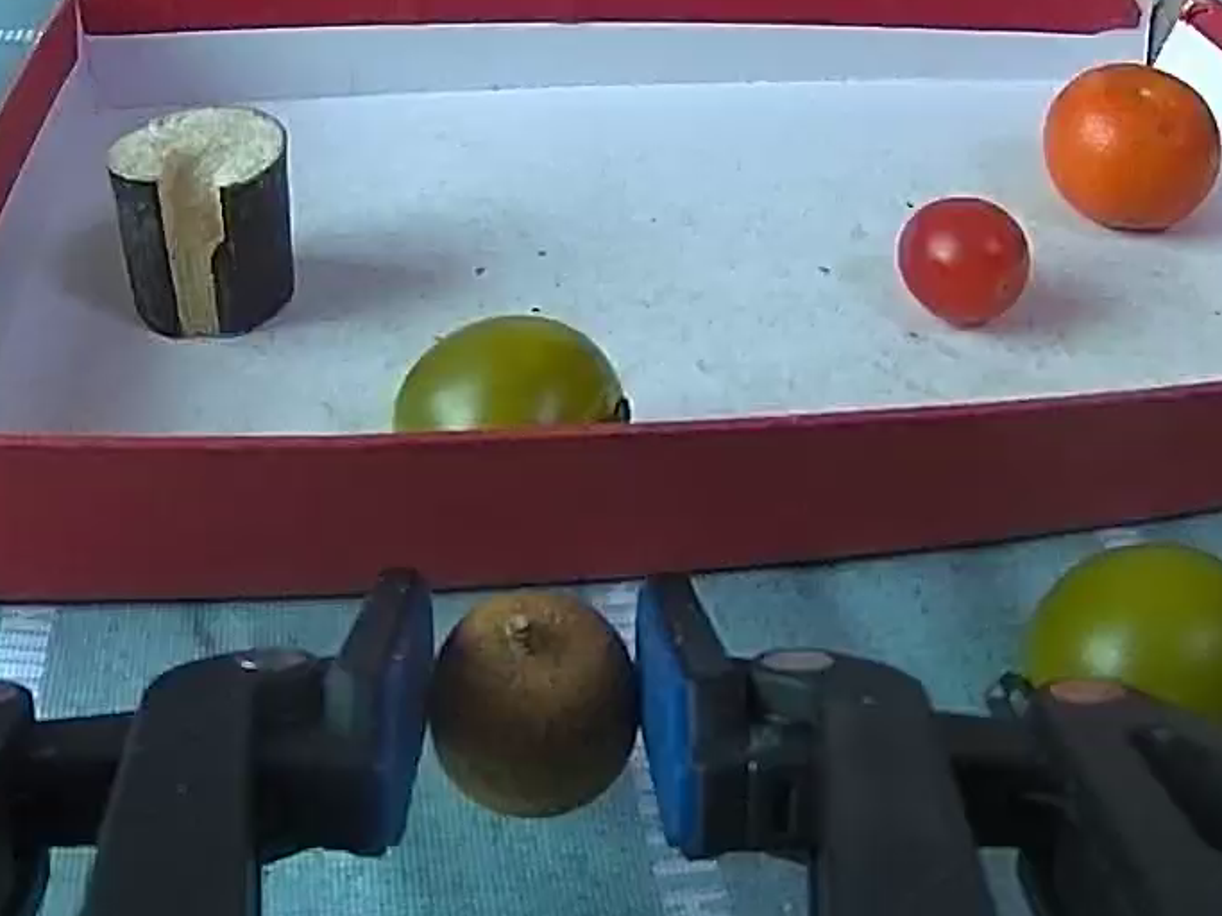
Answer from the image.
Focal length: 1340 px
To place the red tray at [723, 487] at the tangerine, the robot would have to move it horizontally to the right in the image.
For the dark cane segment versus the red tray at [723, 487] in the camera frame, the vertical direction is up.
In terms of distance from the viewer, the small brown round fruit at [534, 705] is, compared with the tangerine, closer.
direction to move the small brown round fruit at [534, 705] to reach the red tray at [723, 487], left or right: right
Compared with the dark cane segment, the small brown round fruit at [534, 705] sits to the right in the photo.
Distance to the camera of the dark cane segment, compared with the small brown round fruit at [534, 705]: farther.
In camera directions, the green tomato at [510, 376] must be moved to the red tray at [723, 487] by 3.1 centimeters to the right, 1.6 centimeters down and 0.5 centimeters back.
